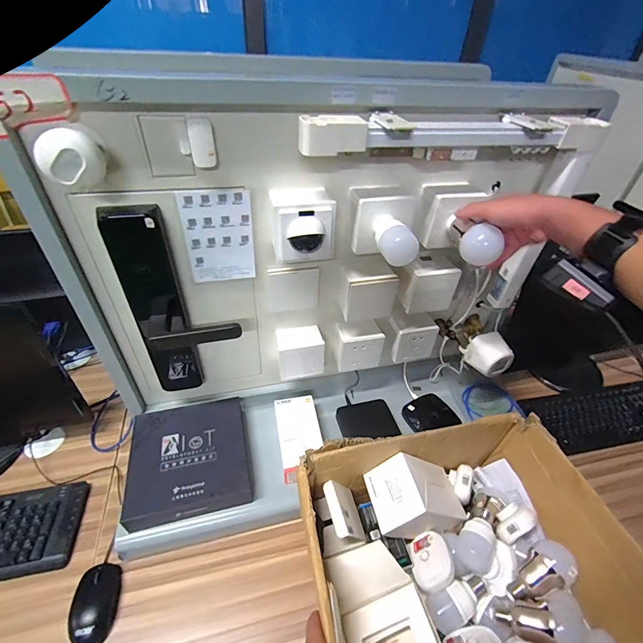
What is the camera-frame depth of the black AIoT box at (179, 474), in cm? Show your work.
Edges: (238, 399), (128, 532)
Actual span across the view ≈ 31.7 cm
Span in the image = √((238 - 128)² + (532 - 399)²) = 173 px
Focal length ≈ 350 px
Distance = focal length × actual span / span in the image = 350 × 31.7 / 173 = 64.1 cm
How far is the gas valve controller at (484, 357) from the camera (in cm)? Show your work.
Edges: (474, 336), (501, 373)
Actual span across the view ≈ 9.2 cm
Span in the image = √((501 - 474)² + (373 - 336)²) = 46 px
Distance = focal length × actual span / span in the image = 350 × 9.2 / 46 = 70.0 cm
